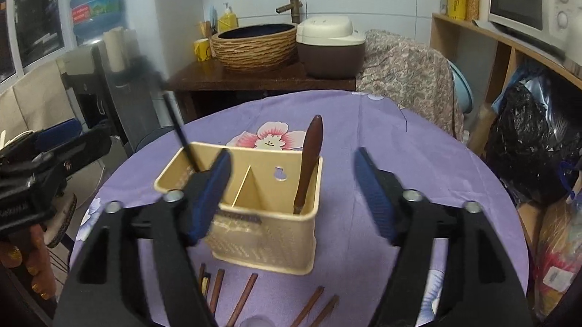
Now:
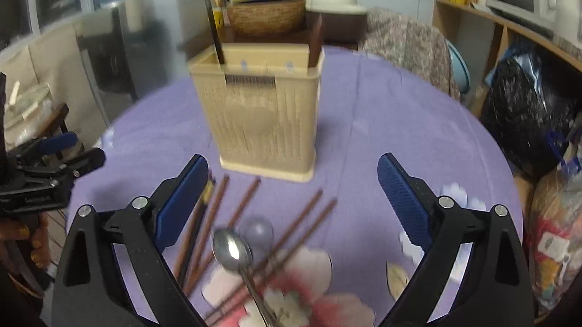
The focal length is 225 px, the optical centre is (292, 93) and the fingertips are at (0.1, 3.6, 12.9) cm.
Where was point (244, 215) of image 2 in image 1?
[244, 313]
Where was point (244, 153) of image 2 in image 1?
[237, 253]
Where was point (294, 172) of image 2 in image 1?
[293, 268]
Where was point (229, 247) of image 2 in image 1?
out of view
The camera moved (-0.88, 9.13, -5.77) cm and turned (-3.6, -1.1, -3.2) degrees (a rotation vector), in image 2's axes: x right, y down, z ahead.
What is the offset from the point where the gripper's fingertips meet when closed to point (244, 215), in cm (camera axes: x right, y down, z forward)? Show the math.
Same point in image 1: (244, 313)
Lens distortion: too large to triangulate
Depth ≈ 22.8 cm
Right of the camera ≈ -5.5 cm
Down from the camera ≈ 14.2 cm
Offset = (right, down, depth) - fingertips = (-5.5, 14.2, 22.8) - (0.1, 3.6, 12.9) = (-5.6, 10.6, 9.9) cm
Would the fingertips close on that exact spot? no
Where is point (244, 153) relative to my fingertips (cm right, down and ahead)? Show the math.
Same point in image 1: (237, 253)
Lens distortion: too large to triangulate
Depth ≈ 27.3 cm
Right of the camera ≈ -6.1 cm
Down from the camera ≈ 7.6 cm
Offset = (right, down, depth) - fingertips = (-6.1, 7.6, 27.3) - (0.1, 3.6, 12.9) = (-6.2, 4.0, 14.4) cm
Would the fingertips close on that exact spot? no
